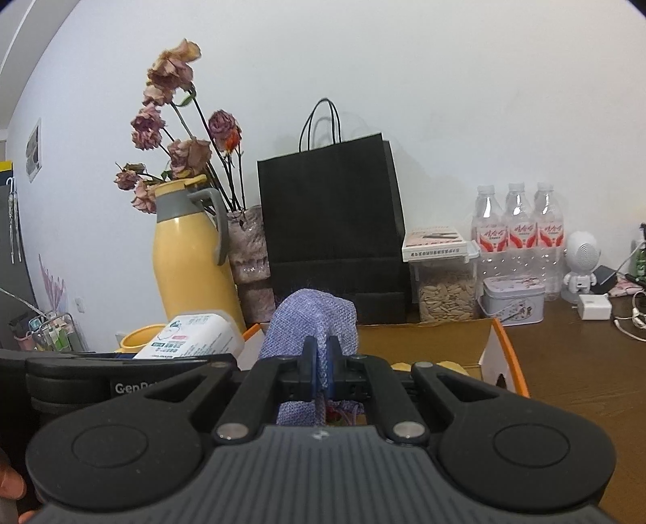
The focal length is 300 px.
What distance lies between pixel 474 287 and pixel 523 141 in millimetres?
305

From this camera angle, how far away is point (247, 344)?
1.290ft

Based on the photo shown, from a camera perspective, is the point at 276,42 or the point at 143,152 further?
the point at 143,152

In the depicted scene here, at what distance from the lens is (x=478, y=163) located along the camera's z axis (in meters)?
0.49

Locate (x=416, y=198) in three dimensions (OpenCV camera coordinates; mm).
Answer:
(181, -138, 551)

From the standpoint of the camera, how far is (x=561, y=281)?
452 mm

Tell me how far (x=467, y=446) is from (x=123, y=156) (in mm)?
1106

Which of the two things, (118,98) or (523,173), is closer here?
(523,173)

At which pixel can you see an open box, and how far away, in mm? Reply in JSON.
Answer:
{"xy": [499, 347], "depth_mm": 276}

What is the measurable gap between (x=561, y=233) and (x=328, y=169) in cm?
44.2

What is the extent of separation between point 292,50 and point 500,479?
733 mm

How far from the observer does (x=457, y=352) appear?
1.120ft

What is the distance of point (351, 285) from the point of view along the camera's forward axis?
0.52 meters

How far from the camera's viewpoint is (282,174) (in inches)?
20.69

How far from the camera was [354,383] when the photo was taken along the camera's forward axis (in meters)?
0.09

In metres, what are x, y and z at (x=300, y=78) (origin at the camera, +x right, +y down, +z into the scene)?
(-0.046, -0.414, 0.554)

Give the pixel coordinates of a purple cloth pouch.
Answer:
(315, 319)

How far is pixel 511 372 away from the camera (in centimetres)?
22.3

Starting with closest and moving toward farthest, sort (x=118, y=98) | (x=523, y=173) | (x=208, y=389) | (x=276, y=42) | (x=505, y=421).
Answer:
(x=505, y=421) → (x=208, y=389) → (x=523, y=173) → (x=276, y=42) → (x=118, y=98)
